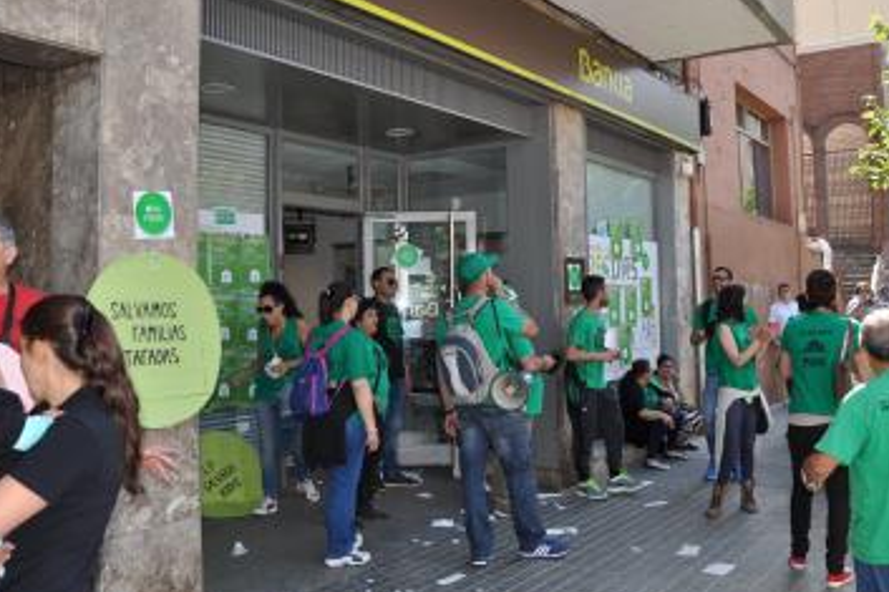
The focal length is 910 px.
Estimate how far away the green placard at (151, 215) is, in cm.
422.9
